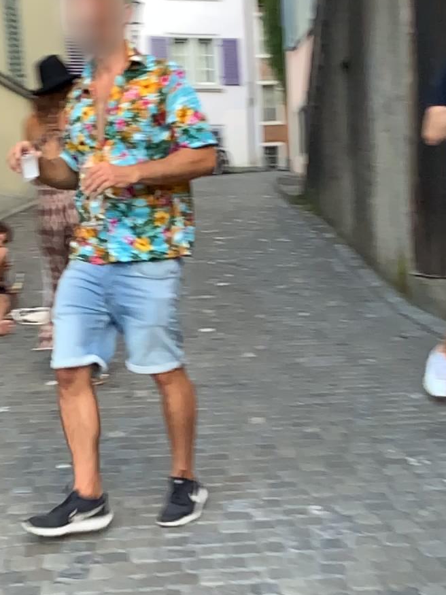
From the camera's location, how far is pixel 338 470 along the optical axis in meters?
4.16

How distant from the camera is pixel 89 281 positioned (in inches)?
139

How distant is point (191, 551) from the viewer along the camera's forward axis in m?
3.41

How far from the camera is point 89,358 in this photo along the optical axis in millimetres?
3507
